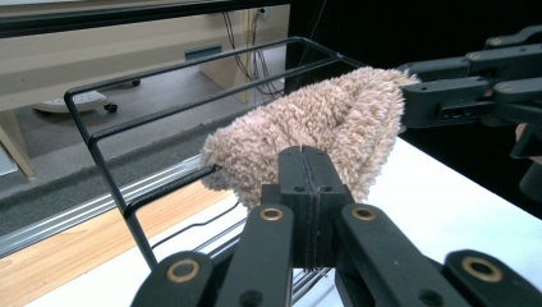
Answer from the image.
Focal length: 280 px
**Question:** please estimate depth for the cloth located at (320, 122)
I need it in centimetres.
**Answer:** Approximately 15.0 cm.

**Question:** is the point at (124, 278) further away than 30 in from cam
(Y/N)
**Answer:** N

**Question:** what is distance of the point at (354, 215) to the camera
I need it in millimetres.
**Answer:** Approximately 68 mm.

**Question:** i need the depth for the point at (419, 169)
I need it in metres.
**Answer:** The point at (419, 169) sits about 0.540 m away.

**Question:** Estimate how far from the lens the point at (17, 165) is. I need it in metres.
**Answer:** It's about 1.149 m away.

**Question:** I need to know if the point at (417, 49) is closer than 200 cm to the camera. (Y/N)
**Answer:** Y

